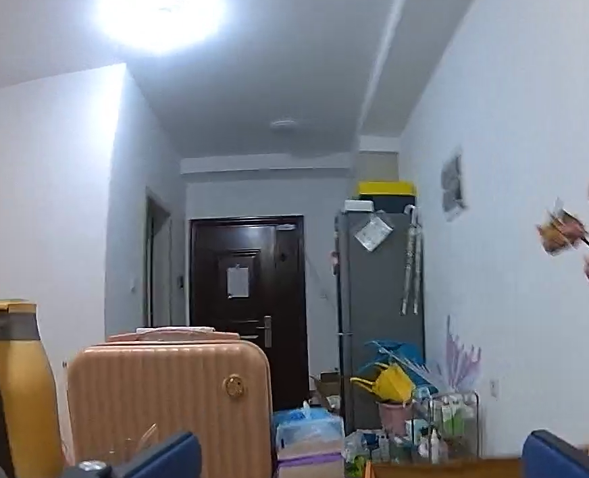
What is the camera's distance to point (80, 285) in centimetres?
281.3

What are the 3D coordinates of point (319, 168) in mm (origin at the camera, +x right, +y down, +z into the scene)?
(229, -687, 4887)

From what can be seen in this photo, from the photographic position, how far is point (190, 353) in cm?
68.3

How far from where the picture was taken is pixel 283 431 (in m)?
0.684

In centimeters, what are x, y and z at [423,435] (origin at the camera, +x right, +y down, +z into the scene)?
(61.2, 93.9, 224.2)

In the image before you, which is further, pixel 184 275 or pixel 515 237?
pixel 184 275

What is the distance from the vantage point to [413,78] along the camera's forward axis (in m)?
3.128

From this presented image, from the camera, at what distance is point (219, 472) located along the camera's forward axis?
2.133 feet

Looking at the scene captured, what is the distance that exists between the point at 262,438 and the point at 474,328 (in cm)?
186.2

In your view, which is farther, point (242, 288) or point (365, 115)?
point (242, 288)

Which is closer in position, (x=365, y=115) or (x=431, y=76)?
(x=431, y=76)

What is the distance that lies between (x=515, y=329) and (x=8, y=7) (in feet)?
9.985

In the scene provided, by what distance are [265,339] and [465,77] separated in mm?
3218

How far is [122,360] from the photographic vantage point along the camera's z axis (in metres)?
0.675

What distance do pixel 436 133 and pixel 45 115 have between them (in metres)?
2.531

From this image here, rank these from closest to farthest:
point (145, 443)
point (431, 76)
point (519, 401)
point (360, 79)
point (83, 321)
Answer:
point (145, 443) < point (519, 401) < point (83, 321) < point (431, 76) < point (360, 79)

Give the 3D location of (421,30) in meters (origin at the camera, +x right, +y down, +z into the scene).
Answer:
(0.654, -1.168, 2.552)

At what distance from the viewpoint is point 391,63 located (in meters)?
2.962

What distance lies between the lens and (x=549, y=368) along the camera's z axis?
4.917 ft

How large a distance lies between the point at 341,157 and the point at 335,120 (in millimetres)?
763

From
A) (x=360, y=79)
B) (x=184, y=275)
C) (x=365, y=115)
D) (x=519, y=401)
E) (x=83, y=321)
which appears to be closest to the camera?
(x=519, y=401)

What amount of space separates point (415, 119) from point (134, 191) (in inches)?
80.70

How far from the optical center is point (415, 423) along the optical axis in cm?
241.7
